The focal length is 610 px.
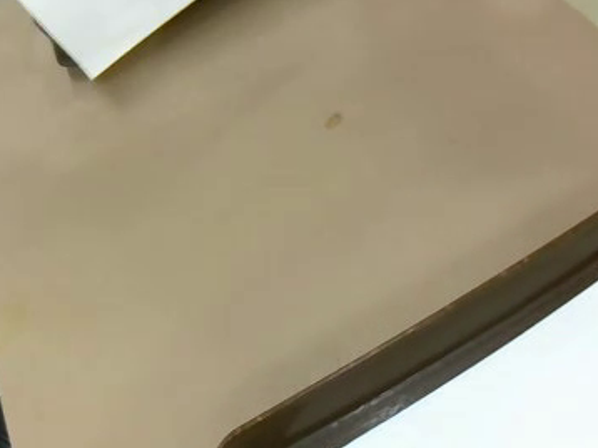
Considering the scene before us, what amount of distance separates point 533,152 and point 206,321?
10.57 inches

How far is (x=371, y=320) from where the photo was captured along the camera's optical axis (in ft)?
1.282

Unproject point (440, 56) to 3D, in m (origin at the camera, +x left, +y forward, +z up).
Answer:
(-0.118, 0.486, 0.143)

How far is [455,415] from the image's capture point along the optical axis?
0.338m

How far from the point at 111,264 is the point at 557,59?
0.404 meters

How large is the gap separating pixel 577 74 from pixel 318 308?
0.279 m

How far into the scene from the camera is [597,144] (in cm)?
40.4

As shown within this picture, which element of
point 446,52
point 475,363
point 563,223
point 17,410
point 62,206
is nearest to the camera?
point 475,363

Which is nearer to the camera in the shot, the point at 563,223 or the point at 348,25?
the point at 563,223

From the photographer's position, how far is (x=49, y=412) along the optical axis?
43.1 centimetres

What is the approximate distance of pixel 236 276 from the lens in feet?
1.438

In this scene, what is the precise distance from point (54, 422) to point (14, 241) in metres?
0.195

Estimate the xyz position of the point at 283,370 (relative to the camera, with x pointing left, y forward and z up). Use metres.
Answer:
(0.010, 0.392, -0.097)

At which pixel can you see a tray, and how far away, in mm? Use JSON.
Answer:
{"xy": [450, 361], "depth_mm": 354}

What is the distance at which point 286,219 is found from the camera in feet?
1.476

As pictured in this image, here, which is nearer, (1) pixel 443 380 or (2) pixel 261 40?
(1) pixel 443 380

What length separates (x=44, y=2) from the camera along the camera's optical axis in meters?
0.485

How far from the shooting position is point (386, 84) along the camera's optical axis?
48.7 cm
